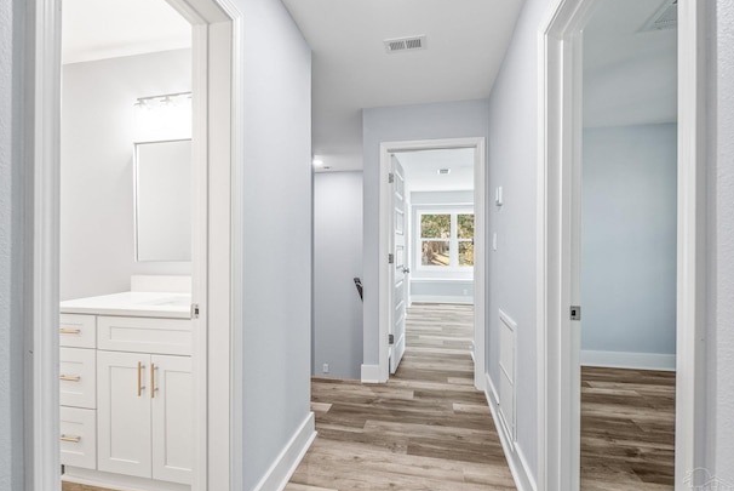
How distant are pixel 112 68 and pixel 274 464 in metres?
2.56

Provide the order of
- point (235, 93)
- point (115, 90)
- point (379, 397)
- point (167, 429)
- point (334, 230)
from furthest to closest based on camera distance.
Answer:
point (334, 230) → point (379, 397) → point (115, 90) → point (167, 429) → point (235, 93)

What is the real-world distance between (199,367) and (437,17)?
2109 mm

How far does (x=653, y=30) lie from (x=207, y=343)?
2.89 metres

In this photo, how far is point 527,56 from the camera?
1794 mm

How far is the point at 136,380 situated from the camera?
1.74 m

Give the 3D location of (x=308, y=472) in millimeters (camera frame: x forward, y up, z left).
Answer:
(1938, -1208, 314)

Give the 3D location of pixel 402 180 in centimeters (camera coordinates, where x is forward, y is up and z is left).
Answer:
(403, 71, -39)

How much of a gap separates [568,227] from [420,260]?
721cm

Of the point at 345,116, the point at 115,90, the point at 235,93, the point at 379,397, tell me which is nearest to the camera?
the point at 235,93

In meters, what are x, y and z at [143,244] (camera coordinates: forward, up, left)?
(2.32, 0.01, 1.42)

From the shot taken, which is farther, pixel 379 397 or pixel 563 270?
pixel 379 397

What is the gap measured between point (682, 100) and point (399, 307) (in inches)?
129

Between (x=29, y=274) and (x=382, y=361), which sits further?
(x=382, y=361)

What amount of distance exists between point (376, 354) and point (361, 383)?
11.0 inches

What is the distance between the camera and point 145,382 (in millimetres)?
1739

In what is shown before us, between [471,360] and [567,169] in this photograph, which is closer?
[567,169]

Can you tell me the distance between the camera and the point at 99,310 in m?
1.76

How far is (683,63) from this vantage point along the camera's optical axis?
0.67 meters

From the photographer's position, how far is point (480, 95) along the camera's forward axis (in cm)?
306

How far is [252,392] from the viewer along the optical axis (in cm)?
156

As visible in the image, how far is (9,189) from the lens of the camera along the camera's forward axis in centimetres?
67

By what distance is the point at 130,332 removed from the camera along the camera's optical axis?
1743 millimetres
